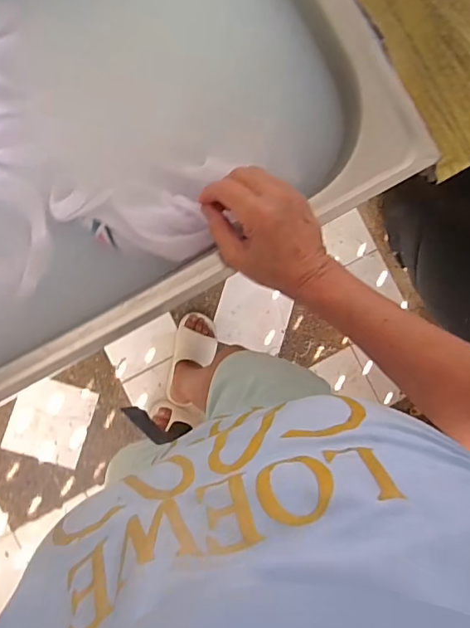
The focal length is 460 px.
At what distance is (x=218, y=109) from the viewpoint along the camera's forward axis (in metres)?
0.49

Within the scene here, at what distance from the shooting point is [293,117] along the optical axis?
48.6 cm

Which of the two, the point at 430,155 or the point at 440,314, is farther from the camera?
the point at 440,314

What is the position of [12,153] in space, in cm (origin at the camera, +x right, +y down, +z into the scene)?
(-21.5, -15.5, 41.7)

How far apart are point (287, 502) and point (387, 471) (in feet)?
0.15

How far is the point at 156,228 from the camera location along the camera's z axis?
0.42 m

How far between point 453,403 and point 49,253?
368 millimetres

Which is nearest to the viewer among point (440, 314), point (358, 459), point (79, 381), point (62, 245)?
point (358, 459)

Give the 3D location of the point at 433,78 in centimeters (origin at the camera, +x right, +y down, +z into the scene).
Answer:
(18.9, -22.7, 44.7)

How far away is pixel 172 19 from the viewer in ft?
1.48

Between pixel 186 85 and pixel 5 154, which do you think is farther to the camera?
pixel 186 85

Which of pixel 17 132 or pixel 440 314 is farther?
pixel 440 314

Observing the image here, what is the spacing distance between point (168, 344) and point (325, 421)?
3.250 ft

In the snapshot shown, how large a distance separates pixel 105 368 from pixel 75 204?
0.83 meters

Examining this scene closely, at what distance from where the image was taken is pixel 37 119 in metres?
0.43

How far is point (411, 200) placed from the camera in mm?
1141

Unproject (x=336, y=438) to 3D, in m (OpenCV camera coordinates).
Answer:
(0.049, 0.060, 0.240)

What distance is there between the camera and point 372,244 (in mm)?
1315

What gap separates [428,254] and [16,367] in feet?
2.88

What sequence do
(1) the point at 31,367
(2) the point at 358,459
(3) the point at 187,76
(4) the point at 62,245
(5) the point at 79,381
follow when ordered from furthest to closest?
1. (5) the point at 79,381
2. (3) the point at 187,76
3. (4) the point at 62,245
4. (1) the point at 31,367
5. (2) the point at 358,459

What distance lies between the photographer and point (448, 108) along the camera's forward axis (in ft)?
1.48

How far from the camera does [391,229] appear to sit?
4.106 feet

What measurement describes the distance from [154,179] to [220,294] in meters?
0.80
